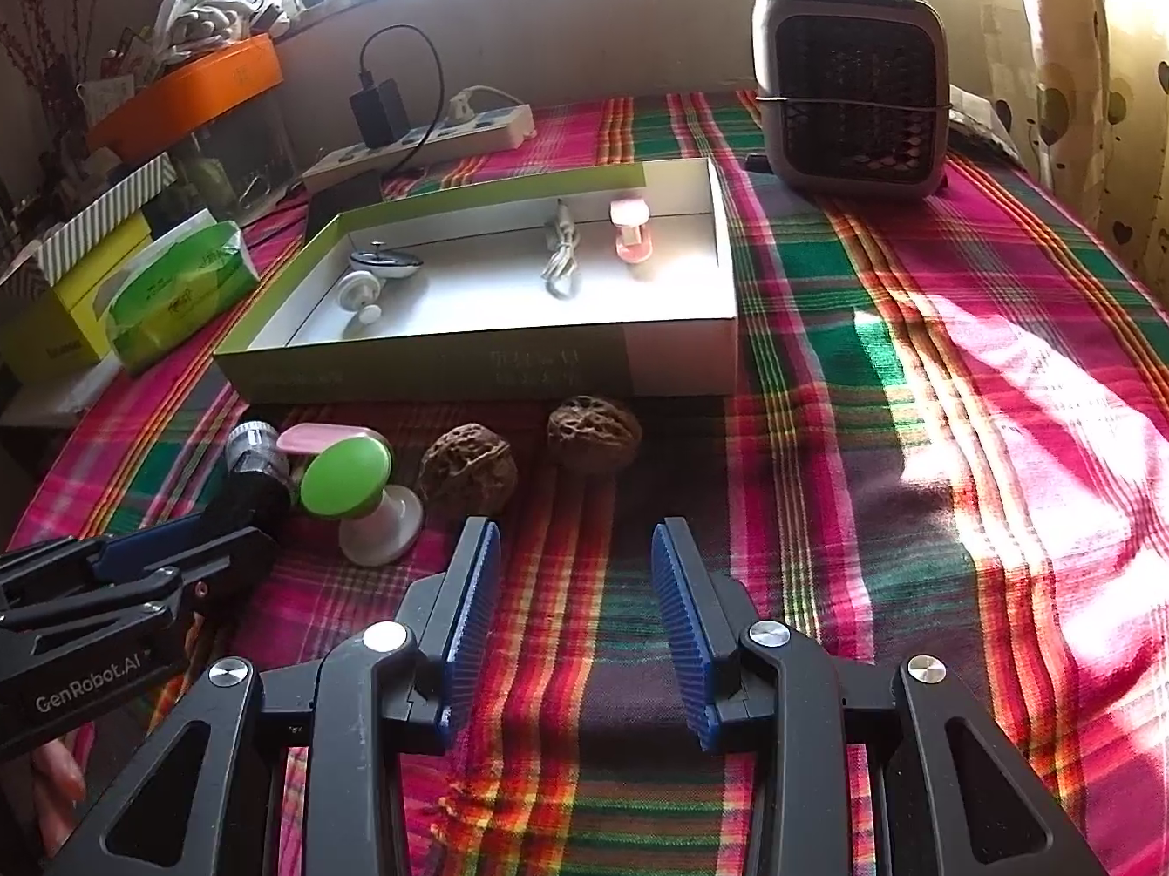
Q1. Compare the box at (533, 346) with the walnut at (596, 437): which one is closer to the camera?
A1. The walnut.

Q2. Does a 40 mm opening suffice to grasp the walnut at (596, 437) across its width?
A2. Yes.

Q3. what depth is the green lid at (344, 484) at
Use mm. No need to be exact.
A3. 157 mm.

